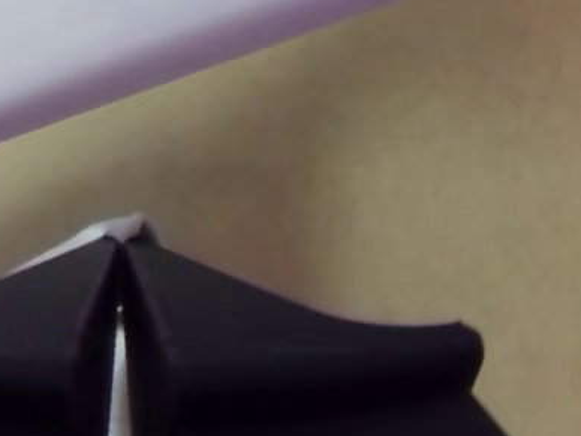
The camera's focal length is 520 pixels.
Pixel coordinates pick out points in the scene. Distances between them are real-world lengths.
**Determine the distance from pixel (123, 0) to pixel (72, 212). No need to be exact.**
81 millimeters.

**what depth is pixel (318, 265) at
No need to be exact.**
157 millimeters.

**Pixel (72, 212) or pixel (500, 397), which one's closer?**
Pixel (500, 397).

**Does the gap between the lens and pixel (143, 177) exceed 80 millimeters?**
Yep.

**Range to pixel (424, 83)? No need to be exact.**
165 millimeters.

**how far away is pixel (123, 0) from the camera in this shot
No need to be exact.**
171 millimeters.

